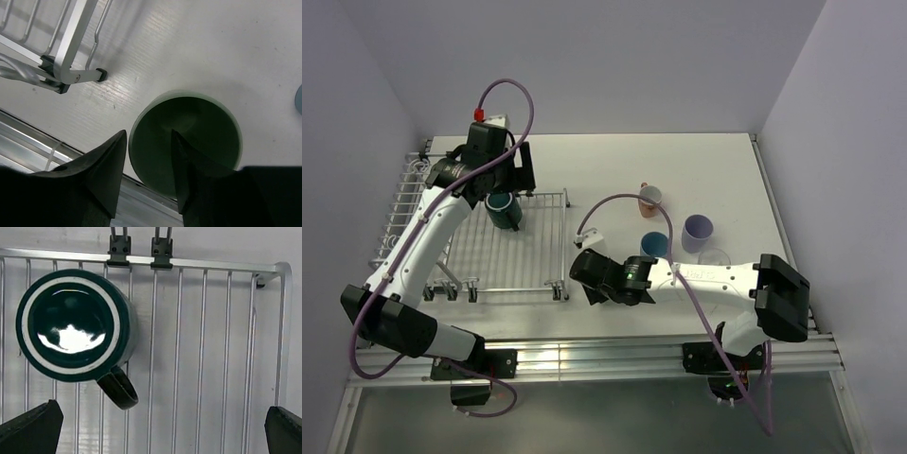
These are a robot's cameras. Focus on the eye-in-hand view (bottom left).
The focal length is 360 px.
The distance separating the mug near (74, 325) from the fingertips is 13.6 cm.
